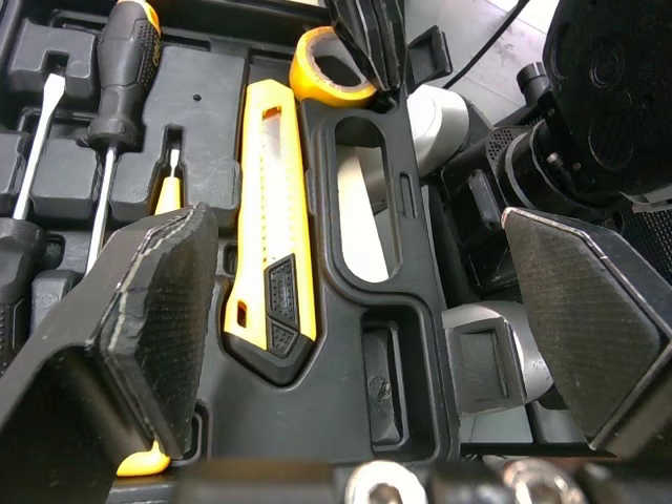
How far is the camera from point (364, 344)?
6.99 inches

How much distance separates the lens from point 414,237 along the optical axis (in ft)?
0.62

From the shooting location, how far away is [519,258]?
0.10 meters

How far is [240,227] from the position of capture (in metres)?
0.17

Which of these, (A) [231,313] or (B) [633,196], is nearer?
(A) [231,313]

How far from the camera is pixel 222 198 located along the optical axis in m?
0.17

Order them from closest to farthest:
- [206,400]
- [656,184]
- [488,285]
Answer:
[206,400], [656,184], [488,285]

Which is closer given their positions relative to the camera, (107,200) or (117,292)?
(117,292)

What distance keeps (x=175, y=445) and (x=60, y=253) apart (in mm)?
123

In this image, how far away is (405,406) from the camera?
16.8 centimetres

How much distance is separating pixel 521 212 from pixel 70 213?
0.16 meters

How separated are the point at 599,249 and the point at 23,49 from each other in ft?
0.77

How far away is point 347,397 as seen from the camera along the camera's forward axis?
153 mm

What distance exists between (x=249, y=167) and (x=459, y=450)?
0.14m

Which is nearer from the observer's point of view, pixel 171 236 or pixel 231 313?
pixel 171 236

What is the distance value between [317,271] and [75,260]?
9.3cm

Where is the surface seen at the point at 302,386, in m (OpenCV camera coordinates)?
(-0.012, 0.050, 0.151)

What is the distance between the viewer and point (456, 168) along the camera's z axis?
1.222ft

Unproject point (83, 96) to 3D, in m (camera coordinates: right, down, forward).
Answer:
(-0.114, -0.070, 0.183)

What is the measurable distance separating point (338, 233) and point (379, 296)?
3.4 centimetres

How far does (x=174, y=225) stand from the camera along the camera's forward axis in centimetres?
8.0

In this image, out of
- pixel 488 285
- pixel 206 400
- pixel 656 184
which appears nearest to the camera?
pixel 206 400

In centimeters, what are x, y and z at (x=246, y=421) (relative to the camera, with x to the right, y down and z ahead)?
(-3.1, 5.8, 14.0)
